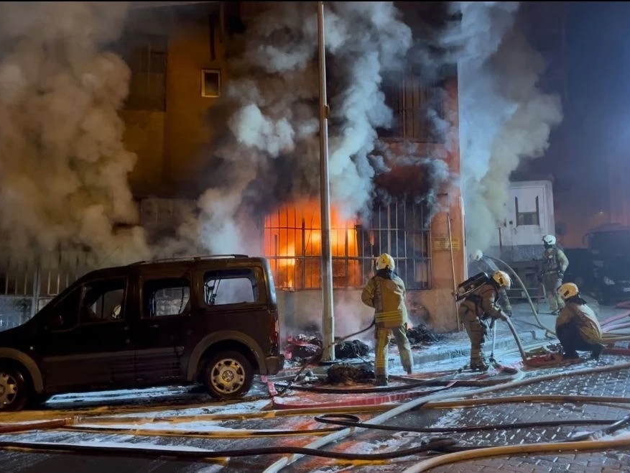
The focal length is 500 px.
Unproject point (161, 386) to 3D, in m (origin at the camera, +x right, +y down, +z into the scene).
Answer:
(-2.02, 1.97, 6.57)

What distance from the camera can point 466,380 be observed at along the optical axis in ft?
22.3

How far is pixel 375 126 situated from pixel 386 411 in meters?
7.81

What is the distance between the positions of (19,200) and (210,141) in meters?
4.23

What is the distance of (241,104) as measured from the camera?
37.3 ft

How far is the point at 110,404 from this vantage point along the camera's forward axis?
665 centimetres

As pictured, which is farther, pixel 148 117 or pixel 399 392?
pixel 148 117

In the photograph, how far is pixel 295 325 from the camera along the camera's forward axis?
11.2 m

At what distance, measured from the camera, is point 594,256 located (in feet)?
45.8

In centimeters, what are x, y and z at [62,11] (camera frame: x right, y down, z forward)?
(-107, -95, 211)

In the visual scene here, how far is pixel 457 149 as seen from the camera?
11.9 m

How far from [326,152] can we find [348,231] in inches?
137

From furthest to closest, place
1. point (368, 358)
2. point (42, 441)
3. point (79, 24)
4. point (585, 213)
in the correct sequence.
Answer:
point (585, 213)
point (368, 358)
point (42, 441)
point (79, 24)

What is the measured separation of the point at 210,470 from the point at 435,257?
28.9ft

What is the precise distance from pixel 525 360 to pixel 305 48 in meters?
7.92

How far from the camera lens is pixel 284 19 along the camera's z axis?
1127 cm

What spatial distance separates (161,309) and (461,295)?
4.79m

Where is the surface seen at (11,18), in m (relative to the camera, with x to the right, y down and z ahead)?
(-1.39, -1.00, 2.28)

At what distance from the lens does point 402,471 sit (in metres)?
3.73

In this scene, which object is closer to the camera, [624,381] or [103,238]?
[624,381]

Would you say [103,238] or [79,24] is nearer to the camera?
[79,24]

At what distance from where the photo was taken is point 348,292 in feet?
37.7

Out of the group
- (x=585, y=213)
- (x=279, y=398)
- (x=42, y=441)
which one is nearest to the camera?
(x=42, y=441)
